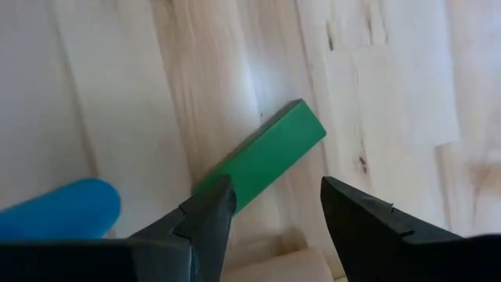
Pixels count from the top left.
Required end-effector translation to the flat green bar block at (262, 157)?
0.7 centimetres left; 0.3 centimetres up; 2.3 centimetres forward.
